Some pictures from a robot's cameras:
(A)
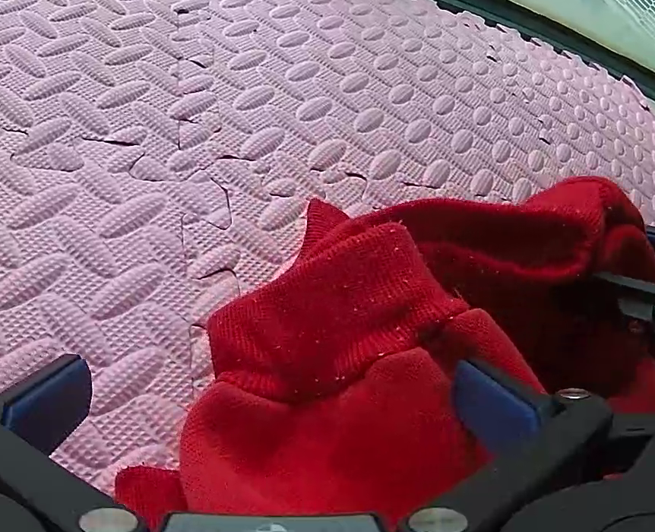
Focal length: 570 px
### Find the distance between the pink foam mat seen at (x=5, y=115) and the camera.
About 0.228 metres.

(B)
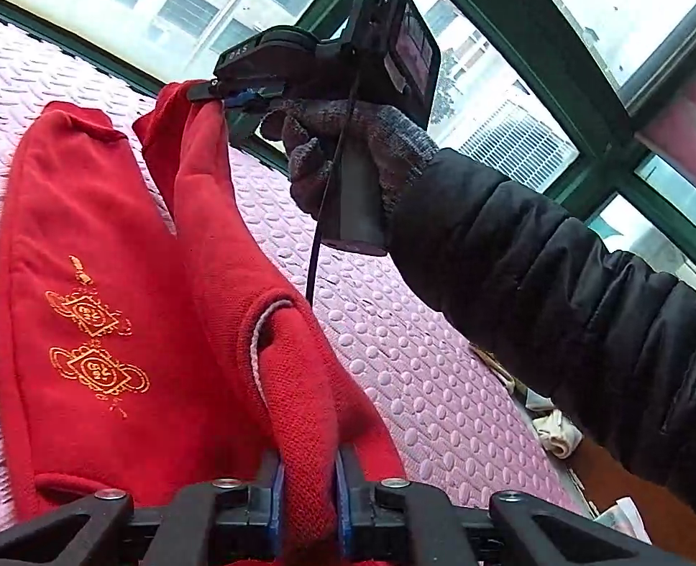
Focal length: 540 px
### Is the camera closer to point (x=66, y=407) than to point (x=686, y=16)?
Yes.

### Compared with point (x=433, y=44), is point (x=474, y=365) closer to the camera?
No.

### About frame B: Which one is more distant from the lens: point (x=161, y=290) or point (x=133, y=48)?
Point (x=133, y=48).

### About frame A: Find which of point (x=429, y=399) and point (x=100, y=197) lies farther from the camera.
Point (x=100, y=197).

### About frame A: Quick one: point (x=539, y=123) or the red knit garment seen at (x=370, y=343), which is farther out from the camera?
Point (x=539, y=123).

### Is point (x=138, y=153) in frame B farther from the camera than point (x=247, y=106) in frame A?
Yes.

